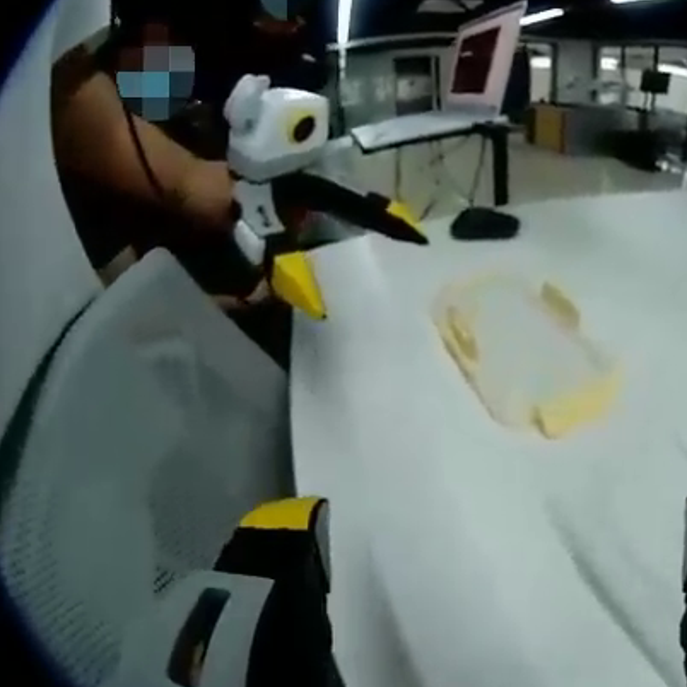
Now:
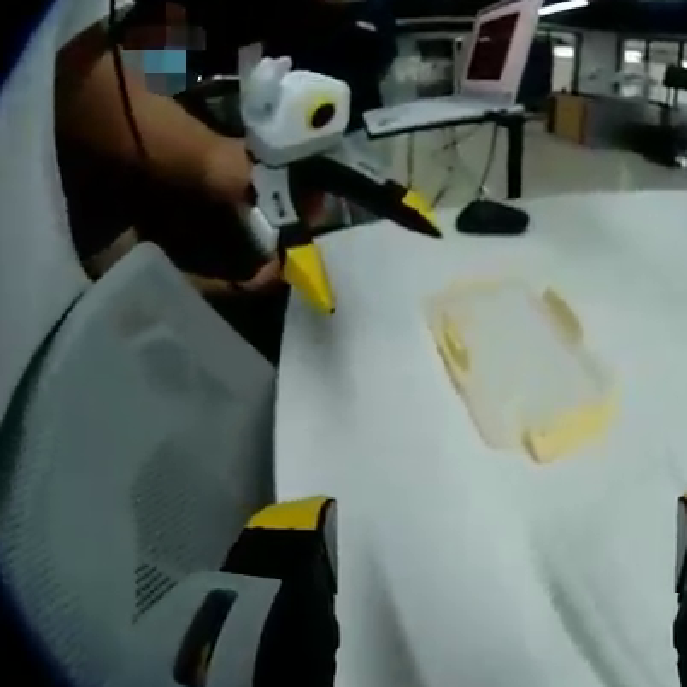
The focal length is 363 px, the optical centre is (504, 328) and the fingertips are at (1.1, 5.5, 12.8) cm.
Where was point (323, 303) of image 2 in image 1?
[315, 310]
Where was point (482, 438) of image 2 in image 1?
[493, 418]
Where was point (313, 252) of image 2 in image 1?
[302, 259]
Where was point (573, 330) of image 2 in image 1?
[573, 322]
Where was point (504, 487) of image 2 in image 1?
[519, 463]
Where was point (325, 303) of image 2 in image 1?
[317, 310]
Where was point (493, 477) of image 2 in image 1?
[504, 455]
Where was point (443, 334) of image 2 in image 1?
[449, 326]
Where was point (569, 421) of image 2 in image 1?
[575, 401]
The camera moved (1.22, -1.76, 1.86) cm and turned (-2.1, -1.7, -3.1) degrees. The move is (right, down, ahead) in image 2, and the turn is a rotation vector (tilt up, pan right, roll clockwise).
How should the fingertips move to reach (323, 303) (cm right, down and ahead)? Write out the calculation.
Match in image 1: (315, 310)
Lens distortion: too large to triangulate
Estimated depth: about 21.2 cm
Right of the camera: about -11.6 cm
Down from the camera: about -1.6 cm
Offset = (right, down, depth) - fingertips = (-11.6, -1.6, 21.2) - (1.1, 5.5, 12.8) = (-12.7, -7.1, 8.4) cm
Would the fingertips close on that exact spot? no
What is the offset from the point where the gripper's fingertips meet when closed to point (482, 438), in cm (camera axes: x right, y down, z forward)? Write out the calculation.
Match in image 1: (493, 418)
Lens distortion: small
Without the rotation = (493, 418) rotated by (2.1, 1.7, 3.1) degrees = (499, 404)
Disparity in y = 404 - 438 = -34 px
Pixels from centre = 404 - 328 = 76 px
Depth = (focal length * move down - pixels from centre * move ahead) / disparity = (363 * (-1.76) - 76 * 1.86) / (-34) = (-638.88 - 141.36) / (-34) = -780.24 / (-34) = 22.9 cm
Right of the camera: about -1.4 cm
Down from the camera: about 7.1 cm
Offset = (right, down, depth) - fingertips = (-1.4, 7.1, 22.9) - (1.1, 5.5, 12.8) = (-2.5, 1.6, 10.1) cm
Would the fingertips close on that exact spot? no
